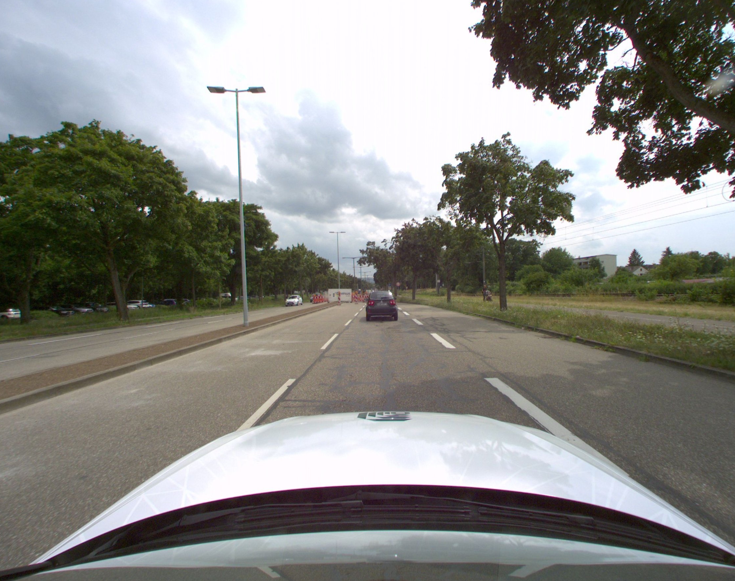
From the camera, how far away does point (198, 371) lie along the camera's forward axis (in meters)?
6.51

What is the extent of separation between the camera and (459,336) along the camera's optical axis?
10449mm

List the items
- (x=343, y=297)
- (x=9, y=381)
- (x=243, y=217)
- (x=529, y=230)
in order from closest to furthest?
(x=9, y=381)
(x=243, y=217)
(x=529, y=230)
(x=343, y=297)

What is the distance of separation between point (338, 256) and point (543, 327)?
38.0m

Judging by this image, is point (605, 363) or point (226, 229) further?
point (226, 229)

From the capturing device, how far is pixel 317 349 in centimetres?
859

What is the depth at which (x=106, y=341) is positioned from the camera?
12.8 m

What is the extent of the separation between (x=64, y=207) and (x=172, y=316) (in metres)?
11.1

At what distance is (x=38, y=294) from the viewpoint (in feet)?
138

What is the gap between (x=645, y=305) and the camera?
1786cm

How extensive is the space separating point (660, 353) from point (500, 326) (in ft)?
21.8

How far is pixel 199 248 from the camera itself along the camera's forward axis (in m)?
38.8

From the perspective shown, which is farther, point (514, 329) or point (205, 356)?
point (514, 329)

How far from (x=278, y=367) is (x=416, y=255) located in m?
32.5

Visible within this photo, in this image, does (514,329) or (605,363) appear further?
(514,329)

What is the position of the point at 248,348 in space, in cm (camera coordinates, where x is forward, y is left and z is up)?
(920, 336, -161)

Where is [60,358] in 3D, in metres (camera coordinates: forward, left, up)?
(8.91, 8.20, -1.80)

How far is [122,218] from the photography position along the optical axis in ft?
60.7

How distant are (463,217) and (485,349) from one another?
9618 mm

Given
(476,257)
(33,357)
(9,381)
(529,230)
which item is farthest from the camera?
(476,257)

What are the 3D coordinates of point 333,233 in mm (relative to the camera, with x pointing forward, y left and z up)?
(47387, 4959, 8288)

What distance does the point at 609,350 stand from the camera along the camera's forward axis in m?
7.58

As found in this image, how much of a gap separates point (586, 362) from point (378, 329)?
7582mm
